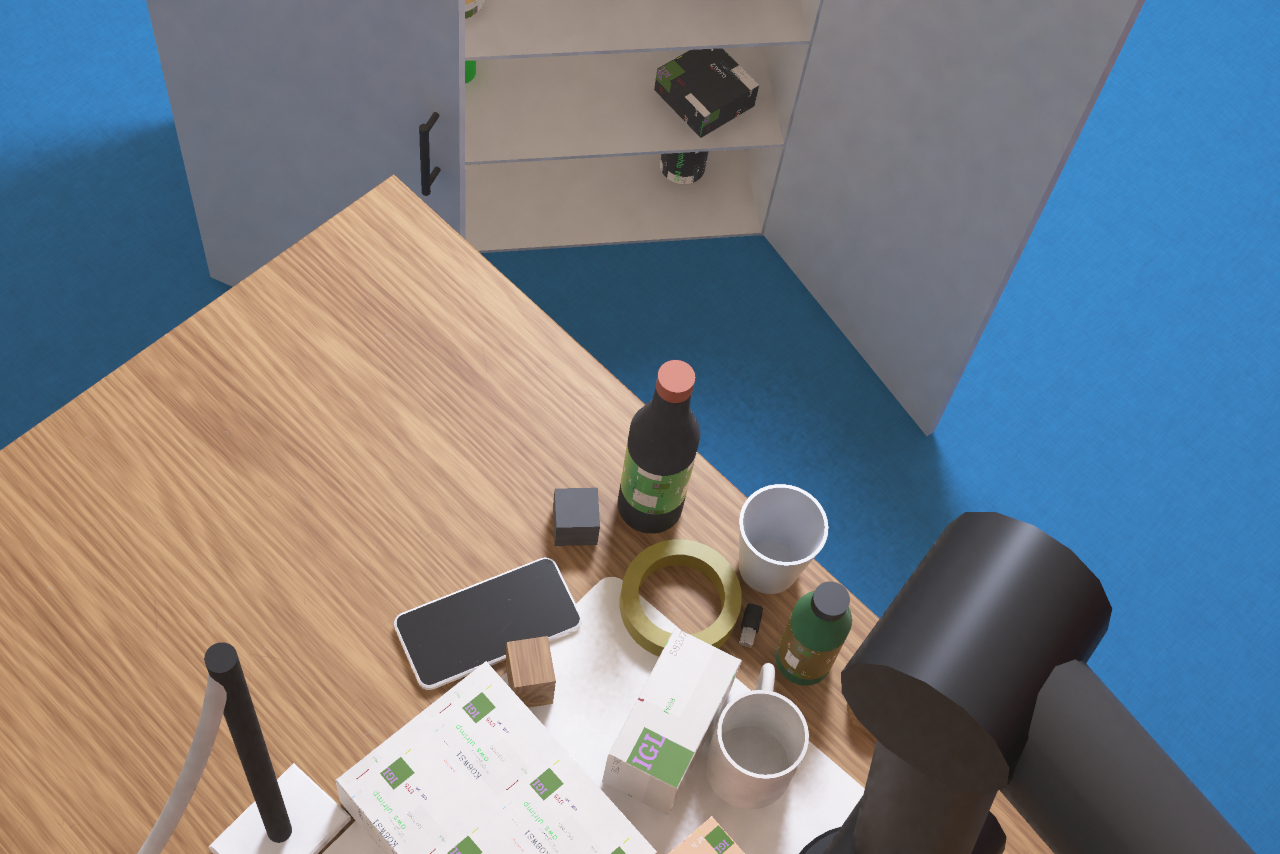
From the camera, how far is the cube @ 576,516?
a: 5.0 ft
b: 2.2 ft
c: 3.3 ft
a
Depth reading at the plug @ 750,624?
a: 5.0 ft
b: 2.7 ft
a
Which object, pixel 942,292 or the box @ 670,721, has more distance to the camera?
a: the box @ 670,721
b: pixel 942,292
b
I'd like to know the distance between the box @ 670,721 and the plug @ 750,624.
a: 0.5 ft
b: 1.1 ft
a
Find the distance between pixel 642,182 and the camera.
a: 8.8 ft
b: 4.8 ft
a
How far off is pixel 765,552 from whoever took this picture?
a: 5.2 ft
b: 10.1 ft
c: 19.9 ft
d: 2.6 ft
a
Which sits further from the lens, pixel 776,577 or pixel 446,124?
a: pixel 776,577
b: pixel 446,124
b
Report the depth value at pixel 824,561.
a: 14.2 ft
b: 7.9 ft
b
